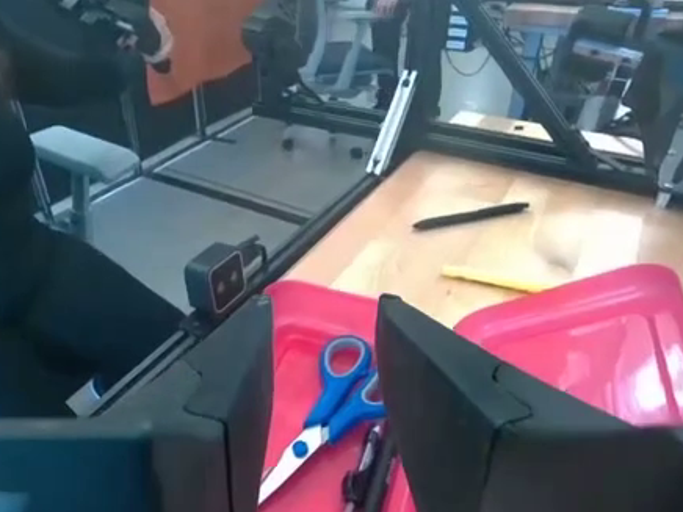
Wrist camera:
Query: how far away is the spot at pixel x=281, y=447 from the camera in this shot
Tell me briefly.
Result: The spot at pixel x=281, y=447 sits about 0.324 m away.
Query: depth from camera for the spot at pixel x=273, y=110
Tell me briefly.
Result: It's 0.823 m away.
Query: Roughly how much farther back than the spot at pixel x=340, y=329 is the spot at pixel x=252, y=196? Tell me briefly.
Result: The spot at pixel x=252, y=196 is farther by 1.786 m.
